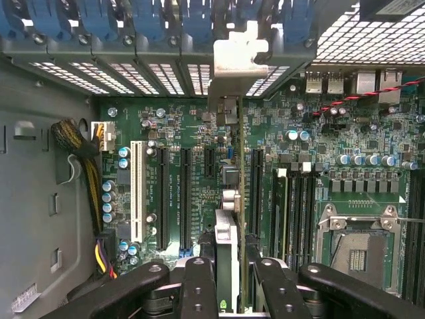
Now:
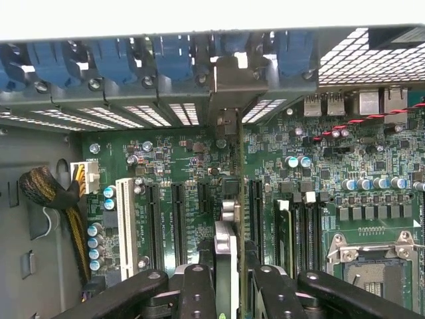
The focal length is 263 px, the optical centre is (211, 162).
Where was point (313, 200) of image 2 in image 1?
[309, 170]
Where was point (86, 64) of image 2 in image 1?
[122, 22]
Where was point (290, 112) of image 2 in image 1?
[293, 89]
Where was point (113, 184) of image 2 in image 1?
[128, 145]
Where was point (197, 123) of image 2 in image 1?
[207, 93]
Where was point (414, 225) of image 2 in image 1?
[400, 201]
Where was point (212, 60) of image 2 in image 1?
[228, 26]
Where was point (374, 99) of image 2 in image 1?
[371, 80]
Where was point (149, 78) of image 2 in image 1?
[174, 38]
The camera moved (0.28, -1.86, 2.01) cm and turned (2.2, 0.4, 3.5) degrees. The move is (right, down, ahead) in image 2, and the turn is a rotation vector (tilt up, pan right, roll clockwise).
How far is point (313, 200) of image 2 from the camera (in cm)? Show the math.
Match in image 1: (309, 170)
Lens distortion: small
With the camera's turn undone = (309, 170) rotated by (-2.2, -0.4, -3.5) degrees = (308, 174)
Shift in y = 174 - 200 = -26 px
Pixels from centre = 174 - 162 = 12 px
Depth = (focal length * move down - pixels from centre * move ahead) / shift = (263 * (-1.86) - 12 * 2.01) / (-26) = (-489.18 - 24.12) / (-26) = -513.3 / (-26) = 19.7 cm
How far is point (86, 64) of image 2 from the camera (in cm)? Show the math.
Match in image 1: (122, 22)
Lens distortion: small
With the camera's turn undone = (122, 22) rotated by (-2.2, -0.4, -3.5) degrees = (114, 40)
Shift in x = 114 - 86 = 28 px
Pixels from centre = 114 - 211 = -97 px
Depth = (focal length * move right - pixels from centre * move ahead) / shift = (263 * 0.28 - (-97) * 2.01) / 28 = (73.64 - (-194.97)) / 28 = 268.61 / 28 = 9.6 cm
